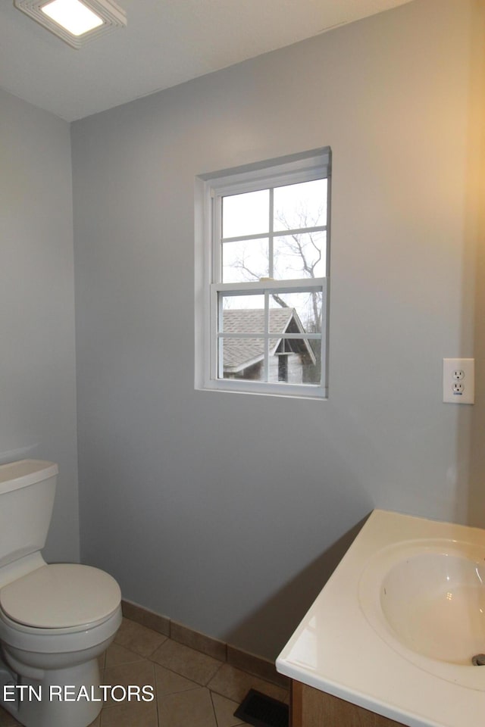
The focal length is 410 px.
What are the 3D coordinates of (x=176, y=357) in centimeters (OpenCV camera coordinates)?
(-30, -3, 185)

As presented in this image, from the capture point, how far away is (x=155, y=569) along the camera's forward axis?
1.98 m

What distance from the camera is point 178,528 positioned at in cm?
189

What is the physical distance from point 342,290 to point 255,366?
516 millimetres

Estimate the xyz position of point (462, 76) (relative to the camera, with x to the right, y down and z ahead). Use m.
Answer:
(0.66, -0.87, 1.25)

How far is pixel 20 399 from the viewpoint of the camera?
1.93m

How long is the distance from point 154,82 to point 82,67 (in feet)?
0.93

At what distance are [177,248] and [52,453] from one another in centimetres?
120

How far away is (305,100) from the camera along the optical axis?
1500mm

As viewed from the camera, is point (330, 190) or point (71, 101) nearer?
point (330, 190)

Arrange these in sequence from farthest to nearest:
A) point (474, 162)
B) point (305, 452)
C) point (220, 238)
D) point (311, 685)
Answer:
point (220, 238)
point (305, 452)
point (474, 162)
point (311, 685)

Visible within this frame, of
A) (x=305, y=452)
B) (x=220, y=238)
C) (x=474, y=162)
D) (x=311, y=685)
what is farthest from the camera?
(x=220, y=238)

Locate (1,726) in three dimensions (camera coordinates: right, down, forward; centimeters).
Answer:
(-87, 131, 150)

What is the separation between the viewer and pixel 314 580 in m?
1.57

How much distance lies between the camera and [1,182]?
5.99 ft

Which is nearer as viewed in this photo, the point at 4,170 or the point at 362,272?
the point at 362,272

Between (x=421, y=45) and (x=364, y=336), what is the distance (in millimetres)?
926

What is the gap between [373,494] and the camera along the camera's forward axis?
4.72ft

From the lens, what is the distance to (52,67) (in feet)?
5.47

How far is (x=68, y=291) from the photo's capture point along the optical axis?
2.15m

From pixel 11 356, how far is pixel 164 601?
4.43 ft

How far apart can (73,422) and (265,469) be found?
1119 mm

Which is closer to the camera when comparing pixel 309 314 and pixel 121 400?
pixel 309 314
